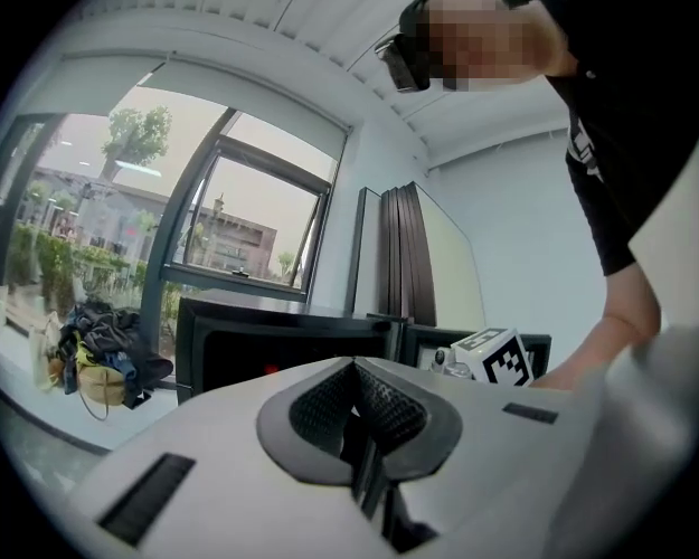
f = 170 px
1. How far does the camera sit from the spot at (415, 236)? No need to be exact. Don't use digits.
Seventy-five centimetres
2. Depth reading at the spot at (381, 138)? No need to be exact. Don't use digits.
One hundred twenty centimetres
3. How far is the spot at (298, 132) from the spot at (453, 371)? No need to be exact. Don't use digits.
One hundred fifty-one centimetres
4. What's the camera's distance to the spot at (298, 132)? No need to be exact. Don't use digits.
Ninety-seven centimetres
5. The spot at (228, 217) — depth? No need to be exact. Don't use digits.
Ninety centimetres
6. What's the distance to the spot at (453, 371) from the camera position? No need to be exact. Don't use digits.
Fifteen centimetres
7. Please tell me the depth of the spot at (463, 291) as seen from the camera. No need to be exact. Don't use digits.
Eighty-six centimetres
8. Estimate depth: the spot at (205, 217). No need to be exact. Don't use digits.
Eighty-one centimetres
